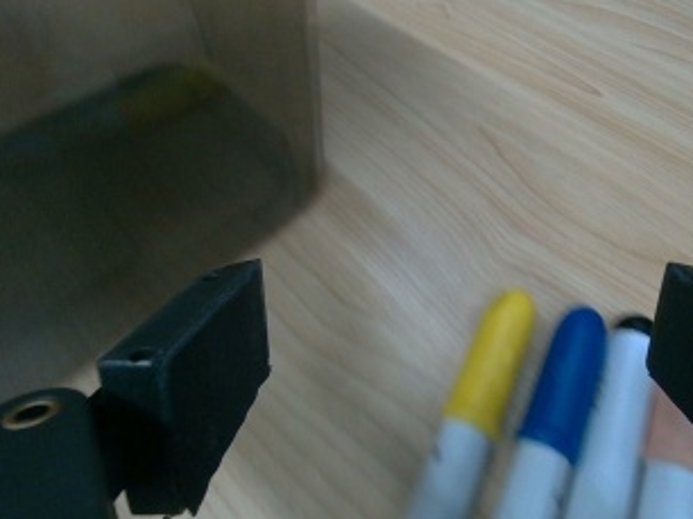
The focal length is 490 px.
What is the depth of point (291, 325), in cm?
16.2
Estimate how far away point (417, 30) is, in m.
0.254
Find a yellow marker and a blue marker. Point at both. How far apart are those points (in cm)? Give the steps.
Yellow marker: pixel (438, 515), depth ≈ 12.0 cm
Blue marker: pixel (555, 422), depth ≈ 13.1 cm
Offset in the image plane ≈ 3.7 cm
Depth offset = 13.1 − 12.0 = 1.1 cm
Total distance = √(offset in the image plane² + depth offset²) = √(3.7² + 1.1²) = 3.9 cm
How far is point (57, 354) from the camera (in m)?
0.155
